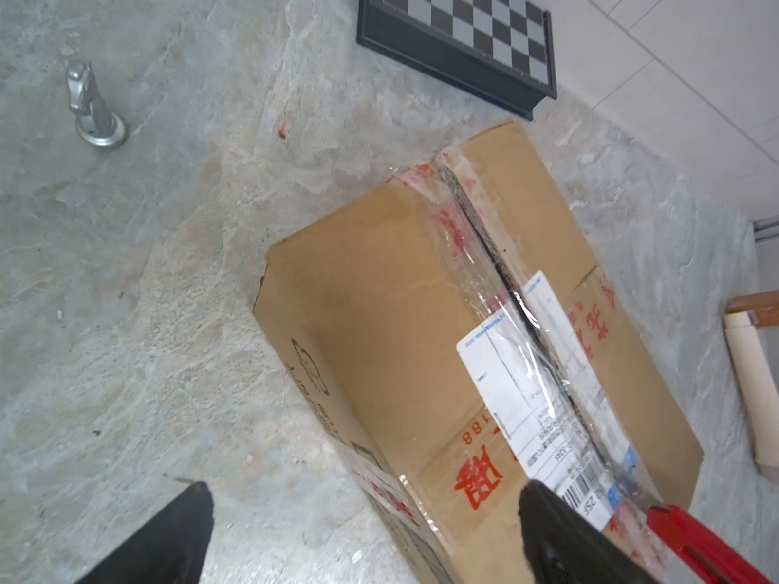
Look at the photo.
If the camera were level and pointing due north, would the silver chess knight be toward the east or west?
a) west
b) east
a
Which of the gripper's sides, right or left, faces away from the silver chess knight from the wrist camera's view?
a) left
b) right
b
